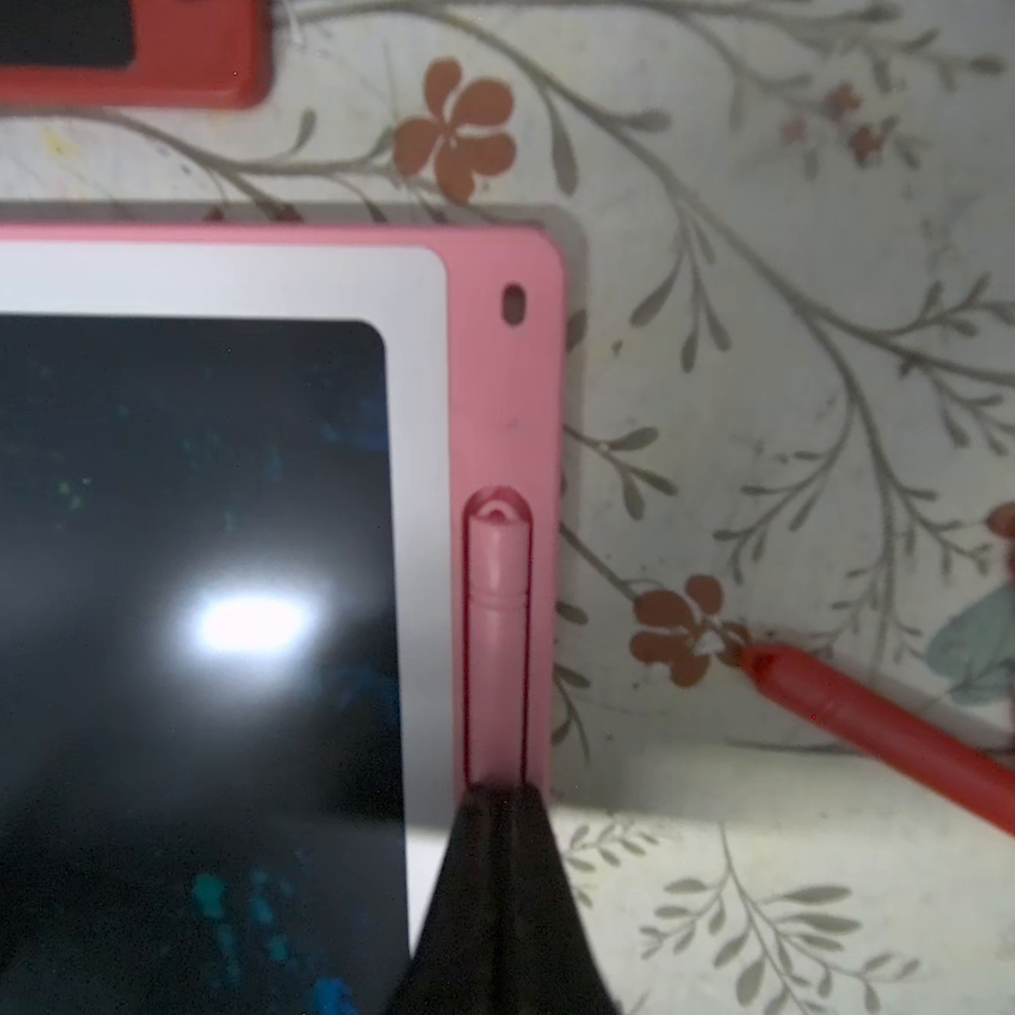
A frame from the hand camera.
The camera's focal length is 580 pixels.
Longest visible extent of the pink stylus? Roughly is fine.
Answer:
approx. 2 inches
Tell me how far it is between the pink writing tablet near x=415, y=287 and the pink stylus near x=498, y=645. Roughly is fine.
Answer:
approx. 2 inches
